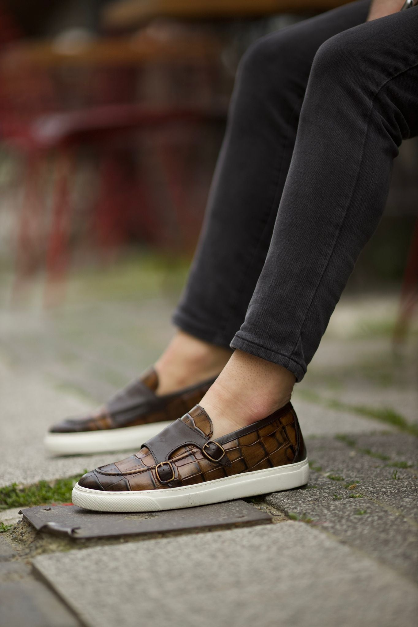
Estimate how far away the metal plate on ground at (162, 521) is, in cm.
227.0
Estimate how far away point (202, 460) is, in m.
2.326
